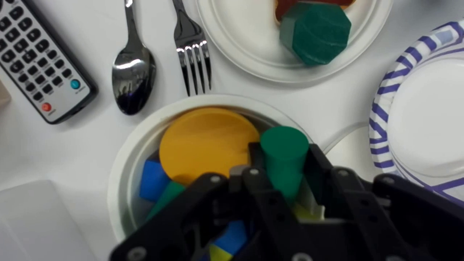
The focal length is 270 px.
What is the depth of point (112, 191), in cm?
18.3
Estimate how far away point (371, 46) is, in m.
0.21
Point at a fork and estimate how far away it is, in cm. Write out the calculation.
Location: (191, 47)
Edge pixels: (175, 49), (207, 43)
Apparent size = √((207 - 175)² + (49 - 43)²) = 33 px
Physical size ≈ 2.5 cm
Distance = focal length · physical size / apparent size = 270 · 2.5 / 33 = 20.5 cm
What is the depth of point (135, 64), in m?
0.20
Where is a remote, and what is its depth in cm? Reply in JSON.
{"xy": [43, 61], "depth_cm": 20.4}
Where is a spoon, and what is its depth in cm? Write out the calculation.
Location: (134, 75)
Edge pixels: (118, 55), (155, 62)
Apparent size = √((155 - 118)² + (62 - 55)²) = 38 px
Physical size ≈ 2.9 cm
Distance = focal length · physical size / apparent size = 270 · 2.9 / 38 = 20.6 cm
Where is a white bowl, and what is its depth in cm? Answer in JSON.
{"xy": [117, 191], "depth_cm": 18.2}
